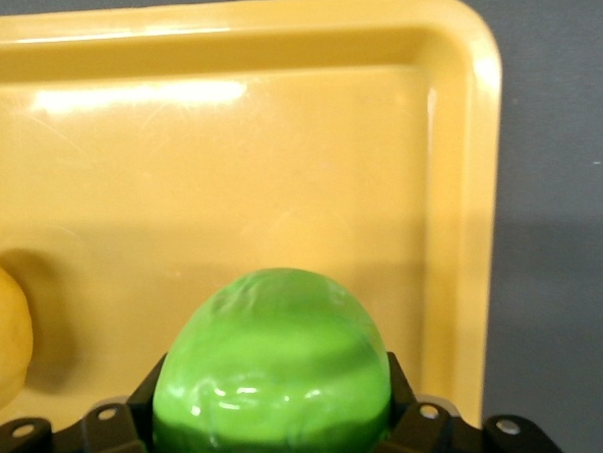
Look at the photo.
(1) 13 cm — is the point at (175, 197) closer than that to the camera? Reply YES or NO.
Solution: NO.
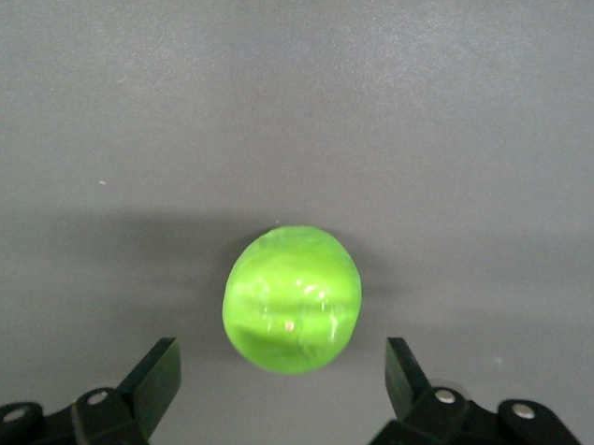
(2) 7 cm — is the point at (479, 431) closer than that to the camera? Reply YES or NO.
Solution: NO.
